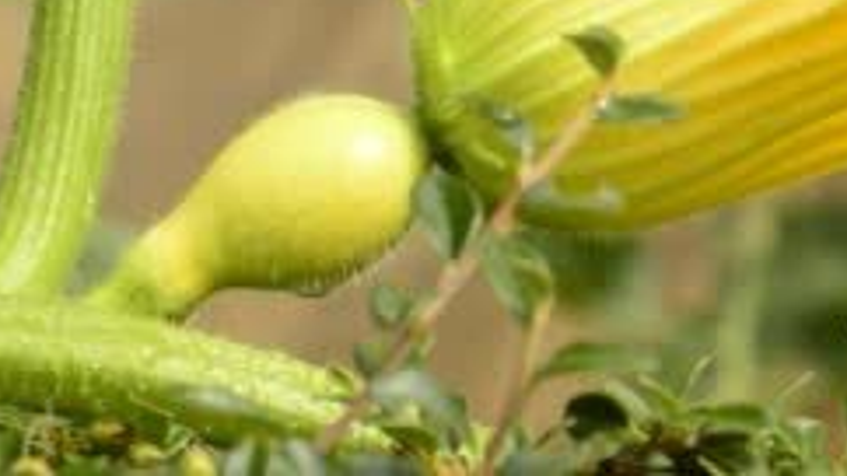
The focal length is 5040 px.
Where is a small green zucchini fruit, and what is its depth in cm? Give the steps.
Location: (281, 208)
Endpoints: (92, 302), (421, 134)
Apparent size = √((421 - 92)² + (302 - 134)²) = 369 px
Actual size ≈ 4.3 cm
Depth = focal length · actual size / apparent size = 5040 · 4.3 / 369 = 58.7 cm
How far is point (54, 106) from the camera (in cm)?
58.6
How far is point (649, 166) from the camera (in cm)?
58.7
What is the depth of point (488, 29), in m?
0.600
